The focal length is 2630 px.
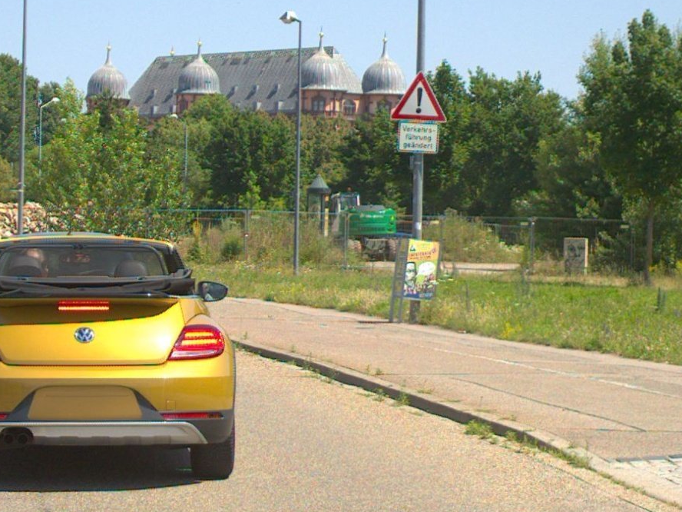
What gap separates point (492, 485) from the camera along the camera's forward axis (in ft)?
51.5

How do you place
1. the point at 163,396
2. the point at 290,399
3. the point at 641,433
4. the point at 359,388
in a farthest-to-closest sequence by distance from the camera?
the point at 359,388, the point at 290,399, the point at 641,433, the point at 163,396

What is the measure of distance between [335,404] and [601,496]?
716 cm

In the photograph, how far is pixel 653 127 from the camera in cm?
6757

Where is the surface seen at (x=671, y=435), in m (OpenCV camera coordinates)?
(2.25, 1.21, 18.03)

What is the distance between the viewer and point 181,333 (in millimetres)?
14490

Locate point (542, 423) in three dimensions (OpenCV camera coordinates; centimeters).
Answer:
(145, 120, 1906)

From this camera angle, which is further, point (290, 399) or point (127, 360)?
point (290, 399)

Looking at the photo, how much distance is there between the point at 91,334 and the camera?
14.4 metres

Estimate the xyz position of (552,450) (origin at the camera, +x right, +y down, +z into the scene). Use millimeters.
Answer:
(1421, 1299, 17736)

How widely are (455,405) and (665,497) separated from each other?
6237 mm

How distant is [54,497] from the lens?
14694mm

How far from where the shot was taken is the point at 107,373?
14.2 m

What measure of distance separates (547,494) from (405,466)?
1938 millimetres

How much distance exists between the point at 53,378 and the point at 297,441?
4510mm

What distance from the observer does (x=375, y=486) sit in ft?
51.0

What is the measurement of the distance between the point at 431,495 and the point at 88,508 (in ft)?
6.68

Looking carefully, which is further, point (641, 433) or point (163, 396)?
point (641, 433)

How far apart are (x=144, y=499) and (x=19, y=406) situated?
105cm

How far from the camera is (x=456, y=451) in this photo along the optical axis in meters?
17.9

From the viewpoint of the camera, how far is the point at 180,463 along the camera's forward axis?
14.7 m

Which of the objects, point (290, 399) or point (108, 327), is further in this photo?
point (290, 399)

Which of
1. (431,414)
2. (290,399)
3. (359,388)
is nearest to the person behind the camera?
(431,414)
